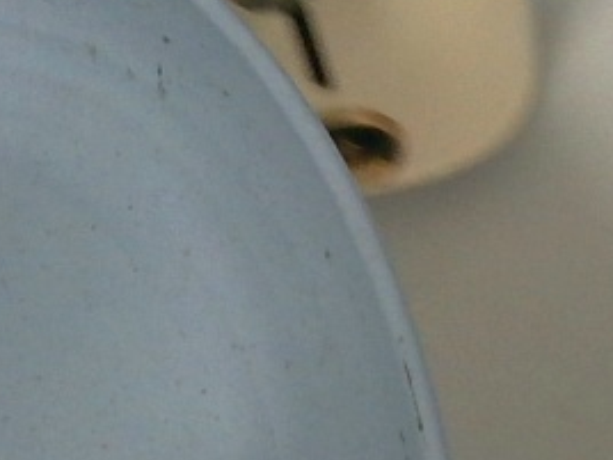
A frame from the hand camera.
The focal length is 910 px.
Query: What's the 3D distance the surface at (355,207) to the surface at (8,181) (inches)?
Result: approx. 3.0 in
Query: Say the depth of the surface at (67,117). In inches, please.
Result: approx. 5.9 in
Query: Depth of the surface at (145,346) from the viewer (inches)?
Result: approx. 5.3 in
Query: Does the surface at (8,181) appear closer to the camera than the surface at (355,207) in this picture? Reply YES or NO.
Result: NO
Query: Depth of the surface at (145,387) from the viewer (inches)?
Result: approx. 5.2 in
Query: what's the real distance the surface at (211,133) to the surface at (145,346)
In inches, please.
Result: approx. 1.3 in
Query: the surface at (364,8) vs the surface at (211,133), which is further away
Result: the surface at (364,8)
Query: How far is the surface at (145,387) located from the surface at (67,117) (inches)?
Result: approx. 1.9 in
